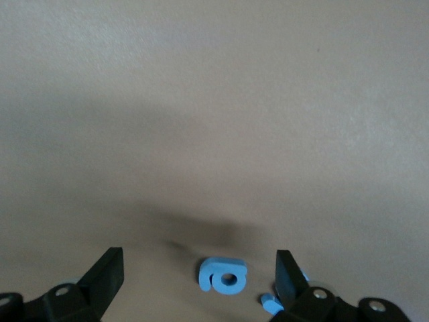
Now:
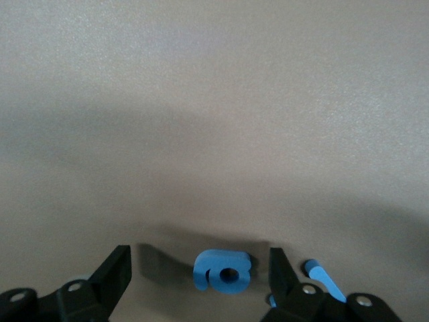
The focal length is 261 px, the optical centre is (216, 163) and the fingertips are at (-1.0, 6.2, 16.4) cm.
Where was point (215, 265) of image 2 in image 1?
[217, 271]
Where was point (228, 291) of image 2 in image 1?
[228, 291]
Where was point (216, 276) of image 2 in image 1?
[218, 279]
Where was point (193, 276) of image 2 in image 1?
[199, 279]
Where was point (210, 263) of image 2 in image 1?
[213, 269]
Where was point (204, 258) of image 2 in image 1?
[207, 265]
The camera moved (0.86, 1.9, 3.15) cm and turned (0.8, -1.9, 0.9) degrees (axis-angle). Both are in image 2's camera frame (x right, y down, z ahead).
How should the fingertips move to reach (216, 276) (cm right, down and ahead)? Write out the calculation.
In image 1: (218, 279)
Lens distortion: small
Without the rotation = (218, 279) rotated by (-0.8, 1.9, -0.9) degrees = (229, 283)
Shift in x = 229 - 216 = 13 px
Pixels from centre = 229 - 216 = 13 px
Depth = (focal length * move right - pixels from centre * move ahead) / shift = (261 * 0.86 - 13 * 3.15) / 13 = (224.46 - 40.95) / 13 = 183.51 / 13 = 14.1 cm
Right of the camera = (x - centre x) * depth / focal length = (216 - 216) * 14.1 / 261 = 0.0 cm
Down from the camera = (y - centre y) * depth / focal length = (276 - 163) * 14.1 / 261 = 6.1 cm
From the fingertips = (right, down, depth) - fingertips = (0.0, 6.1, 14.1) - (-1.0, 6.2, 16.4) = (1.0, -0.1, -2.3) cm
Between the fingers? yes
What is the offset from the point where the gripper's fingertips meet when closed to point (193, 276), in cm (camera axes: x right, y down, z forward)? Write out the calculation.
In image 1: (199, 279)
Lens distortion: small
Without the rotation = (199, 279) rotated by (-0.8, 1.9, -0.9) degrees = (209, 283)
Shift in x = 209 - 193 = 16 px
Pixels from centre = 209 - 216 = -7 px
Depth = (focal length * move right - pixels from centre * move ahead) / shift = (261 * 0.86 - (-7) * 3.15) / 16 = (224.46 - (-22.05)) / 16 = 246.51 / 16 = 15.4 cm
Right of the camera = (x - centre x) * depth / focal length = (193 - 216) * 15.4 / 261 = -1.4 cm
Down from the camera = (y - centre y) * depth / focal length = (276 - 163) * 15.4 / 261 = 6.7 cm
From the fingertips = (right, down, depth) - fingertips = (-1.4, 6.7, 15.4) - (-1.0, 6.2, 16.4) = (-0.4, 0.5, -1.0) cm
Between the fingers? yes
